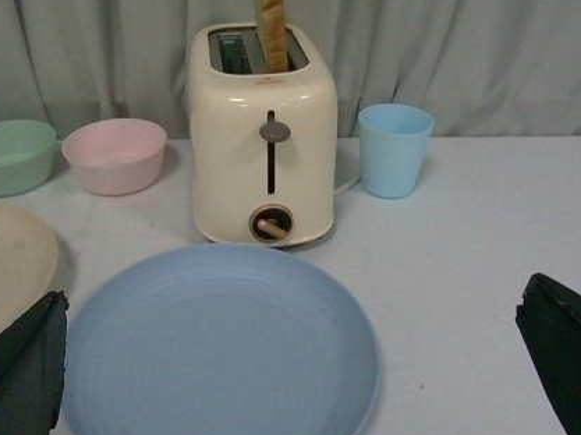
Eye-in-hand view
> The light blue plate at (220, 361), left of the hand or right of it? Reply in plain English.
The light blue plate? left.
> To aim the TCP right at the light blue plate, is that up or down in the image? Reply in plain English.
Should be down.
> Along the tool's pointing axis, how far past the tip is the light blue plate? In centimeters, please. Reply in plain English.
Estimated 20.7 centimetres.
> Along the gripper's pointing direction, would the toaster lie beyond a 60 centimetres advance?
nope
